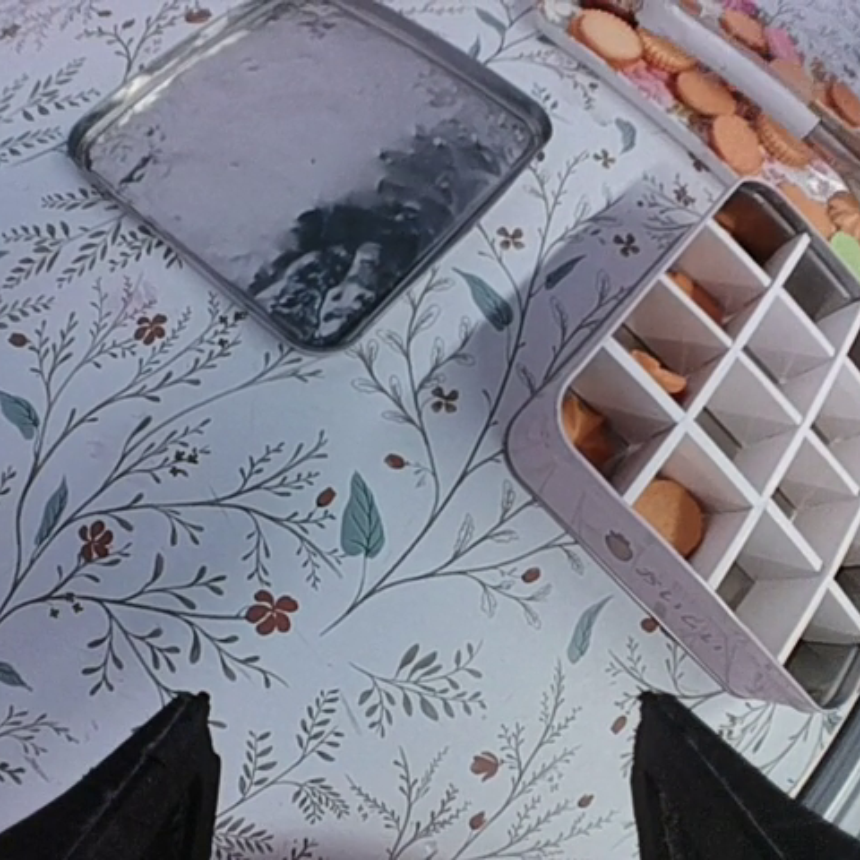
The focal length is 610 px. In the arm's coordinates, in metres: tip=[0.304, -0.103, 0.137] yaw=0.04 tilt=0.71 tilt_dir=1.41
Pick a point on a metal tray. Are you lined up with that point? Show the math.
Metal tray: pixel (314, 144)
Where the gripper would land, going straight down: (366, 642)
Offset right in the picture ≈ -0.031 m
Offset up in the picture ≈ 0.222 m
Picture right, in the arm's axes = (cos(yaw), sin(yaw)) = (cos(0.04), sin(0.04)) = (0.999, 0.040)
Picture up, in the arm's axes = (-sin(yaw), cos(yaw)) = (-0.040, 0.999)
Move = offset right · picture right + offset up · picture up = -0.031 · (0.999, 0.040) + 0.222 · (-0.040, 0.999) = (-0.040, 0.221) m
Goal = tip + move = (0.304, -0.103) + (-0.040, 0.221) = (0.264, 0.118) m
Length of the move = √((-0.040)² + 0.221²) = 0.225 m
Lined up (within 0.02 m)? 0.225 ≥ 0.02, so no
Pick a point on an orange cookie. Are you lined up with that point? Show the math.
Orange cookie: pixel (705, 94)
Where the gripper would land, going straight down: (366, 642)
Offset right in the picture ≈ 0.199 m
Offset up in the picture ≈ 0.303 m
Picture right, in the arm's axes = (cos(yaw), sin(yaw)) = (cos(0.04), sin(0.04)) = (0.999, 0.040)
Picture up, in the arm's axes = (-sin(yaw), cos(yaw)) = (-0.040, 0.999)
Move = offset right · picture right + offset up · picture up = 0.199 · (0.999, 0.040) + 0.303 · (-0.040, 0.999) = (0.187, 0.311) m
Goal = tip + move = (0.304, -0.103) + (0.187, 0.311) = (0.491, 0.208) m
Length of the move = √(0.187² + 0.311²) = 0.363 m
Lined up (within 0.02 m)? 0.363 ≥ 0.02, so no
